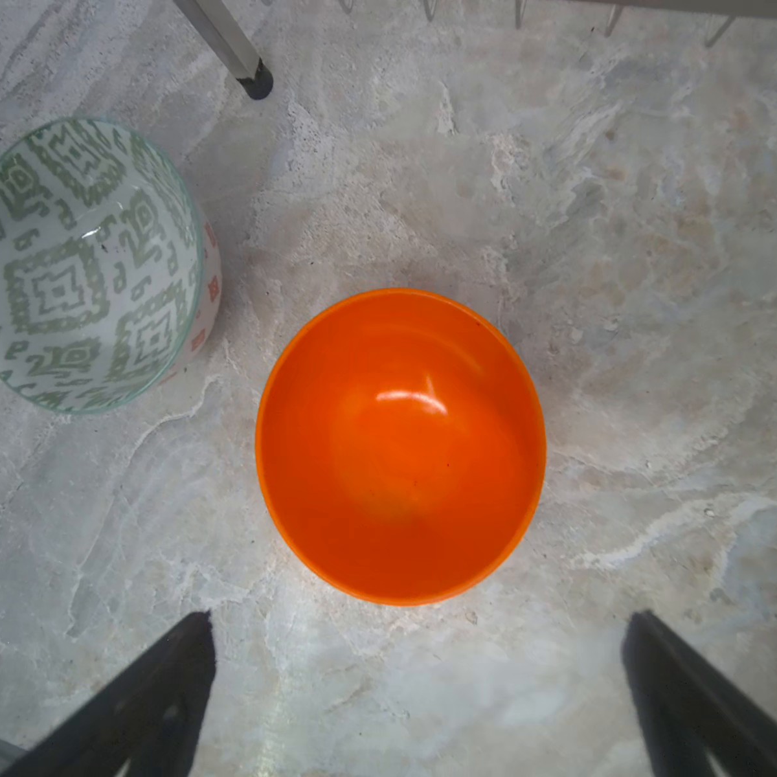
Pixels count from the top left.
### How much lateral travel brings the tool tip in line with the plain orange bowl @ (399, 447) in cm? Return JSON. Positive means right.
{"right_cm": -0.8}

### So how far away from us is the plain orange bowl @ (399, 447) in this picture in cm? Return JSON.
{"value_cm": 21.5}

